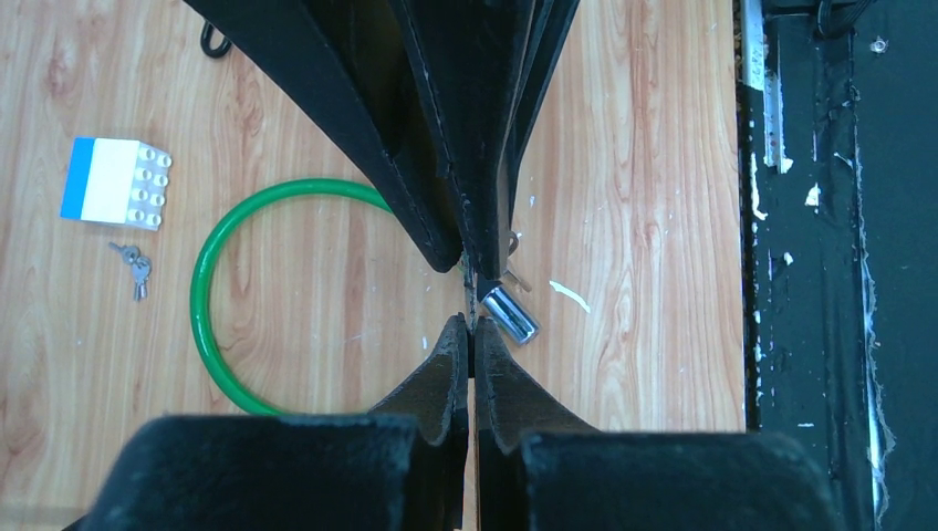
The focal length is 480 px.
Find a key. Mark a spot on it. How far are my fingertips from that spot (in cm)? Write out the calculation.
Where the fingertips would meet: pixel (473, 326), depth ~ 14.9 cm
Key: pixel (142, 266), depth ~ 38.0 cm
Ahead = object depth - fingertip depth = 38.0 - 14.9 = 23.1 cm
Right of the fingertips ~ -26.7 cm
Down from the fingertips ~ -2.1 cm
Straight-line distance = sqrt(ahead**2 + right**2 + down**2) = sqrt(23.1**2 + (-26.7)**2 + (-2.1)**2) = 35.4 cm
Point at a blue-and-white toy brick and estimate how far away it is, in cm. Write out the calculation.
Location: (118, 168)
Edge pixels: (110, 223), (122, 139)
Apparent span = sqrt((122 - 110)**2 + (223 - 139)**2) = 85 px
Real span ~ 6.4 cm
Distance from the camera = focal length * real span / apparent span = 480 * 6.4 / 85 = 36.1 cm
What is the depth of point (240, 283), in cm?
36.7
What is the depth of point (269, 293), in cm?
36.2
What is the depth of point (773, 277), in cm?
30.9
